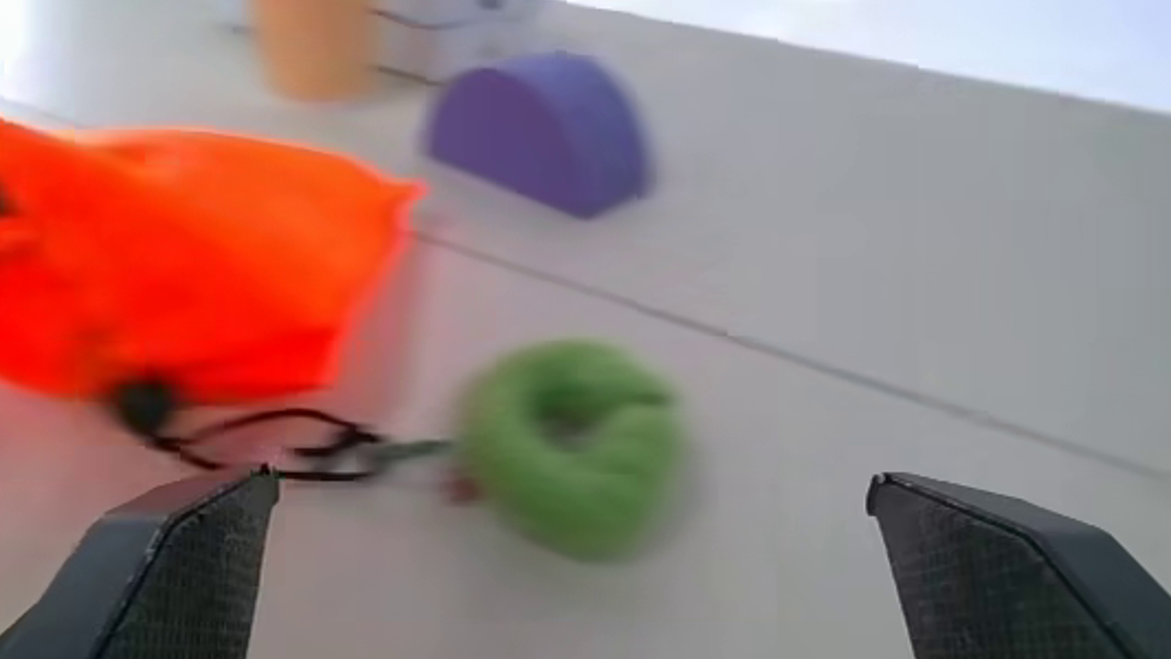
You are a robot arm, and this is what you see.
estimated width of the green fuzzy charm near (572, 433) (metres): 0.06
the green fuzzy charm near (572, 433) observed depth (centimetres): 24
